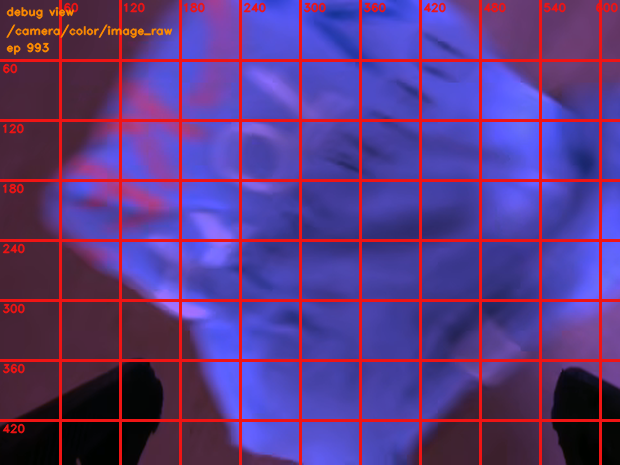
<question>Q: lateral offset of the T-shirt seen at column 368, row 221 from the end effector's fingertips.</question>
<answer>right by 0.7 cm</answer>
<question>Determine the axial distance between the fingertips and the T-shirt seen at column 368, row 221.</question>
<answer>roughly 11.8 cm</answer>
